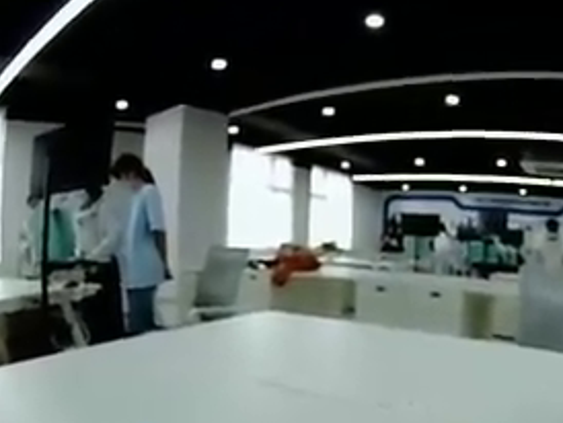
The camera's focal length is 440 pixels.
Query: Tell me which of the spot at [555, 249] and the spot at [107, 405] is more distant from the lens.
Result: the spot at [555, 249]
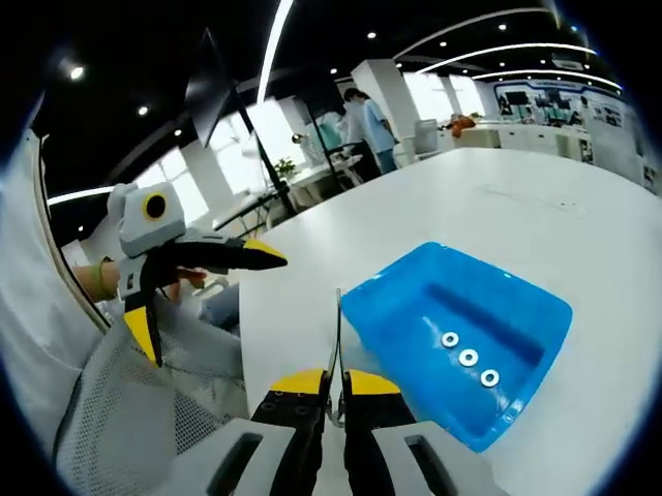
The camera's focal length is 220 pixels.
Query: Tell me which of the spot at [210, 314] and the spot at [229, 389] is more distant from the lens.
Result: the spot at [210, 314]
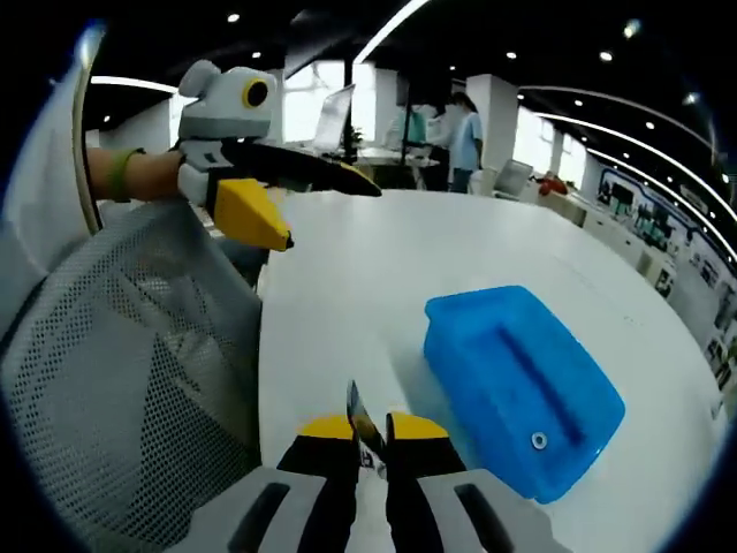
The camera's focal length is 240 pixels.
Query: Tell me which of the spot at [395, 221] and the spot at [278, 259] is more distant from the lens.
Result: the spot at [395, 221]
